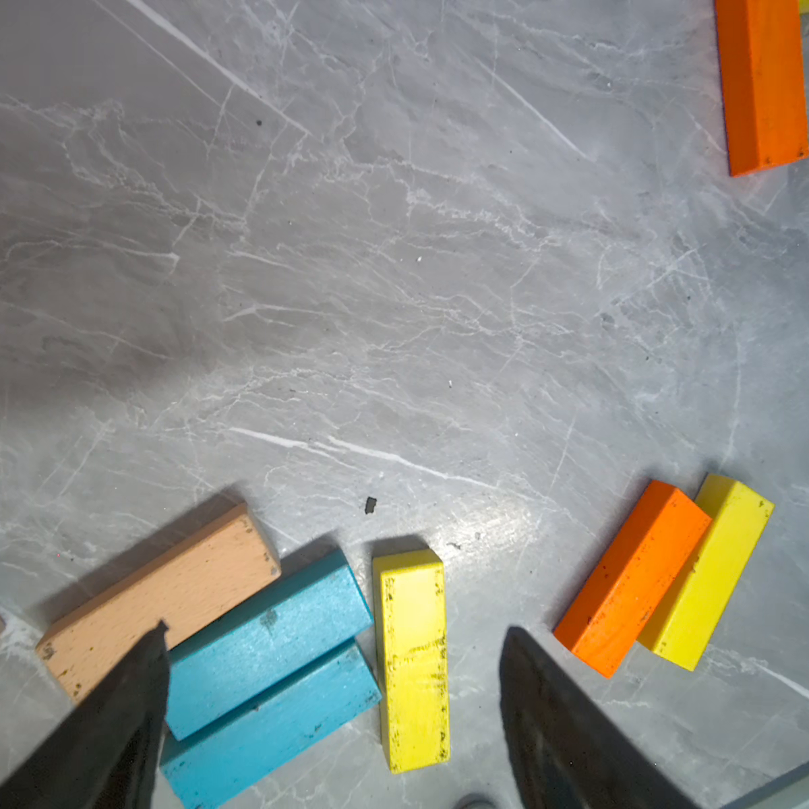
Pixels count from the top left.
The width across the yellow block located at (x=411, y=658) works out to 32 mm.
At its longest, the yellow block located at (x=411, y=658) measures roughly 94 mm.
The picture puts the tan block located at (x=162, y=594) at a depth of 172 mm.
